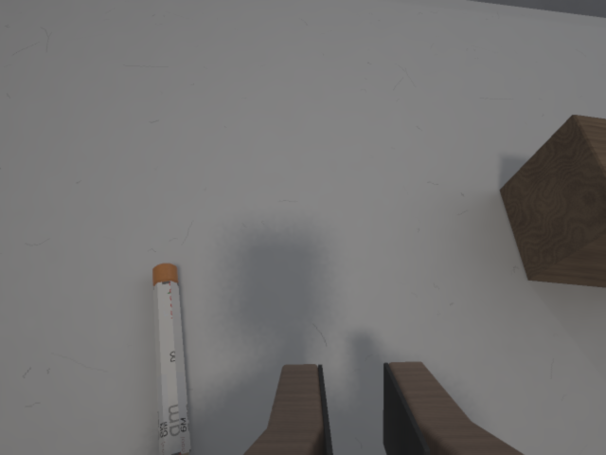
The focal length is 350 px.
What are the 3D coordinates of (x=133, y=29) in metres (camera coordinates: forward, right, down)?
(0.246, -0.117, -0.137)

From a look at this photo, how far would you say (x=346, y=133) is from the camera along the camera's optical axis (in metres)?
0.219

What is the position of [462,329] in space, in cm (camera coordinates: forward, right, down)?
(16.1, 7.3, 4.6)

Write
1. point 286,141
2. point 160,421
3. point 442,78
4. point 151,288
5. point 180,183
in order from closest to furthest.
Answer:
point 160,421
point 151,288
point 180,183
point 286,141
point 442,78

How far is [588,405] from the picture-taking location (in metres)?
0.150

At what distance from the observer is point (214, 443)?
0.416 ft

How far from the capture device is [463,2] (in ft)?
1.085

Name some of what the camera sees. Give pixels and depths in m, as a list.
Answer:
- block (562, 206): 0.162 m
- pencil (169, 363): 0.130 m

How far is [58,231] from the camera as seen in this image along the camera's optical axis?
0.161 meters

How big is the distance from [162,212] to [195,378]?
0.080m

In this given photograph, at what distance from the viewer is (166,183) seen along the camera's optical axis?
0.183 m

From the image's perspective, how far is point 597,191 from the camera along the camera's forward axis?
0.475 ft

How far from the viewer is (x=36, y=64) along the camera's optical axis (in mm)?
216

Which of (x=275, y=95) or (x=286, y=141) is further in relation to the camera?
(x=275, y=95)

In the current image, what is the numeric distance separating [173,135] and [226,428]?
151mm

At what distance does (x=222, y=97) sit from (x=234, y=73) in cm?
2.5

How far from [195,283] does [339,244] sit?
71mm

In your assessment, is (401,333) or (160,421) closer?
(160,421)
